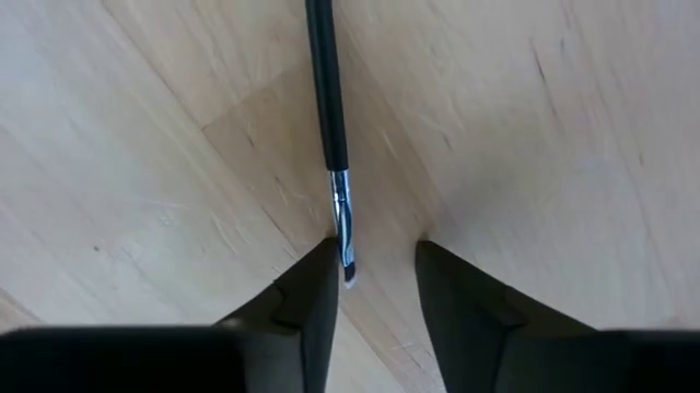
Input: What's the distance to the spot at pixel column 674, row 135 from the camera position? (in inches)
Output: I'd say 3.3 in.
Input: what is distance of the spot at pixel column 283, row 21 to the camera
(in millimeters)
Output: The camera is 74 mm from the spot at pixel column 283, row 21.
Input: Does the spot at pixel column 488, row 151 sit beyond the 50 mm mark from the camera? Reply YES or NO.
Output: YES
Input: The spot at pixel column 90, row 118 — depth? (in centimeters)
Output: 8.1 cm.
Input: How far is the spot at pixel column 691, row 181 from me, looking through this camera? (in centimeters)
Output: 8.8 cm or so.
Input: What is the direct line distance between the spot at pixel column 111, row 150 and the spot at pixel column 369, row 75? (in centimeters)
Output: approx 6.3 cm
